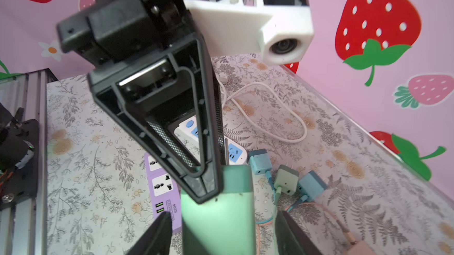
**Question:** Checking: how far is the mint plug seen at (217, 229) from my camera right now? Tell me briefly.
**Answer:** Looks like 88 millimeters.

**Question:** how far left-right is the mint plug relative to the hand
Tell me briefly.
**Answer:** Approximately 4 millimeters to the left.

